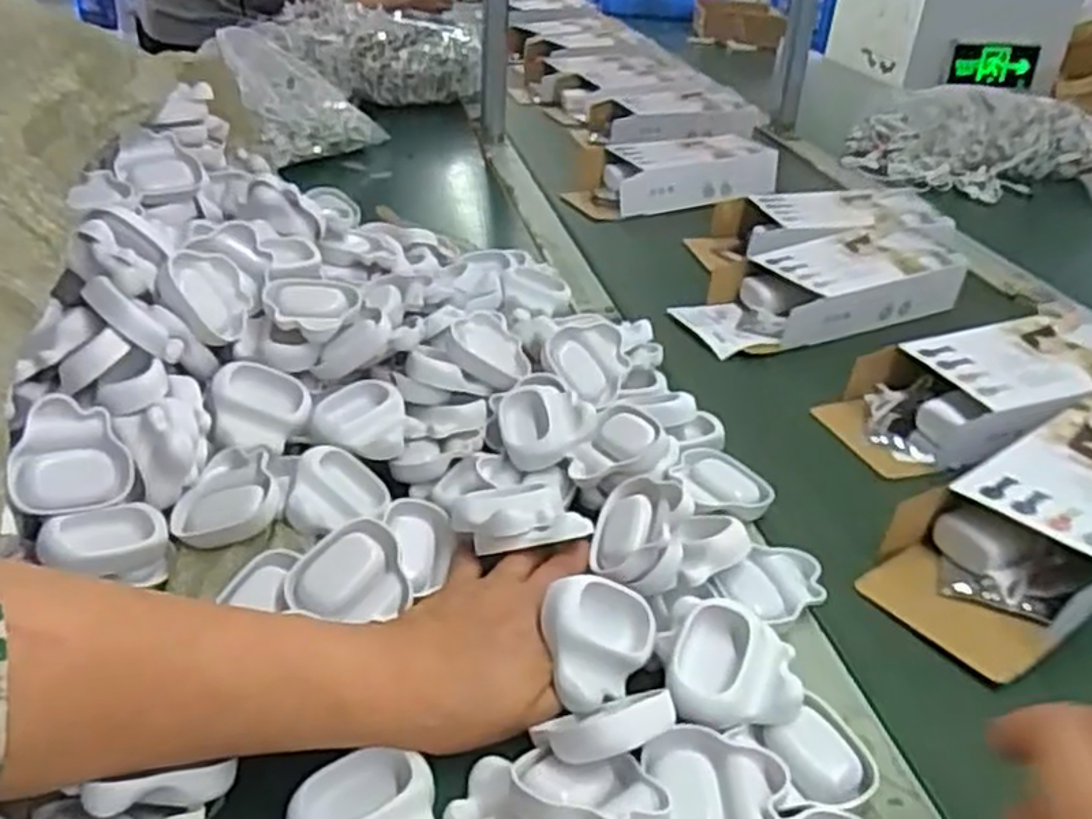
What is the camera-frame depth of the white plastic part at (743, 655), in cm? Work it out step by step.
Edge pixels: (665, 682), (802, 683)
Actual size across the view ≈ 6.6 cm
Size in the image = √((802 − 665)² + (683 − 682)²) = 137 px
Focal length ≈ 880 px
Distance = focal length × actual size ÷ size in the image = 880 × 6.6 ÷ 137 = 42.4 cm
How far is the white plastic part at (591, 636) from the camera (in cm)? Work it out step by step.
Edge pixels: (586, 574), (586, 714)
Actual size across the view ≈ 6.9 cm
Size in the image = 714 − 574 = 140 px
Distance = focal length × actual size ÷ size in the image = 880 × 6.9 ÷ 140 = 43.4 cm
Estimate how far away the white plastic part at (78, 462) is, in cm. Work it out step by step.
Edge pixels: (6, 468), (135, 468)
Actual size across the view ≈ 7.1 cm
Size in the image = 135 − 6 = 129 px
Distance = focal length × actual size ÷ size in the image = 880 × 7.1 ÷ 129 = 48.4 cm
